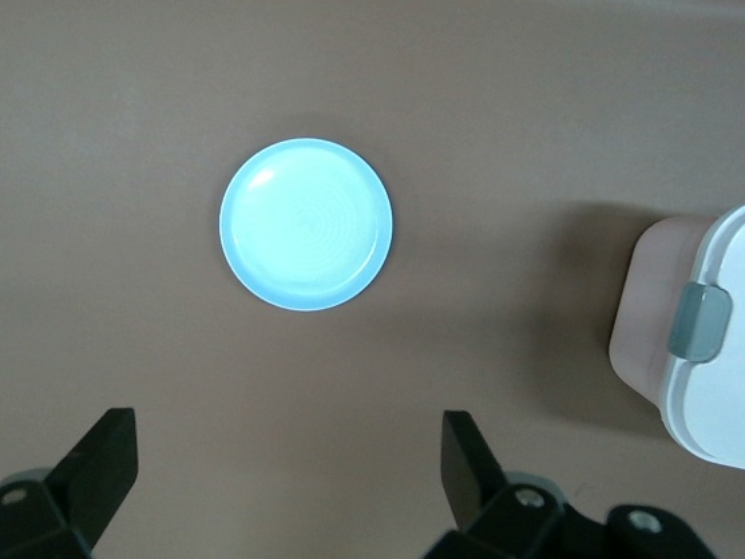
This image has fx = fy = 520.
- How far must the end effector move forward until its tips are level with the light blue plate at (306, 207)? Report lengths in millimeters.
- Approx. 413 mm.
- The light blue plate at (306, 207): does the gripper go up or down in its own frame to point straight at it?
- Up.
